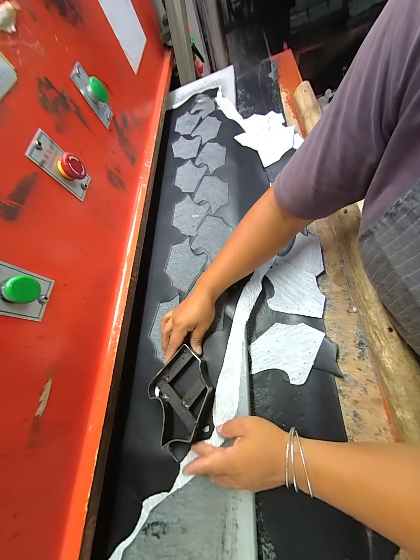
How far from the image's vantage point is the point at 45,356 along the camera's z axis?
26.6 cm

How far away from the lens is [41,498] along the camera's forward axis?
24.2 centimetres

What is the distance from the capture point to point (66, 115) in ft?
1.094

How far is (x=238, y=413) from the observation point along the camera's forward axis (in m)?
0.317

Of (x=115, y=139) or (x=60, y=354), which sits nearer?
(x=60, y=354)

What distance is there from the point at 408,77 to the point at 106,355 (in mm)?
482

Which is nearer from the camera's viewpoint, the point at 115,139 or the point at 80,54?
the point at 115,139

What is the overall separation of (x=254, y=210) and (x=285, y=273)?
15.5 centimetres

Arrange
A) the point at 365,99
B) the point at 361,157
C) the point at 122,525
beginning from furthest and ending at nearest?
the point at 122,525, the point at 361,157, the point at 365,99

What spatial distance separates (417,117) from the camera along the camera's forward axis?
0.145 meters

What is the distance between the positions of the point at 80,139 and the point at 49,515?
0.565 meters

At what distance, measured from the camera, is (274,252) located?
1.185 ft

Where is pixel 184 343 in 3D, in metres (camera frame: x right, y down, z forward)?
(-0.046, 0.118, 0.359)

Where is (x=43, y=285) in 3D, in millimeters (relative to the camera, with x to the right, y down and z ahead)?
(-232, 8, 271)

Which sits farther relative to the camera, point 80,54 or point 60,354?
point 80,54

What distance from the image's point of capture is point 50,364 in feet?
0.892

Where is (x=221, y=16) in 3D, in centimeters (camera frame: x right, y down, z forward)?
(7.6, -177.4, 131.2)

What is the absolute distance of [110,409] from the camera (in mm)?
329

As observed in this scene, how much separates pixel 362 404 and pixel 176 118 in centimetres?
95.0

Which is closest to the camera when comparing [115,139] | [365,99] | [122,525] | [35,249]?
[365,99]

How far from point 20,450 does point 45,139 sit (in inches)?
16.41

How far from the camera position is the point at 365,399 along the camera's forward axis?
11.55 inches

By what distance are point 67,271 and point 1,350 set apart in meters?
0.127
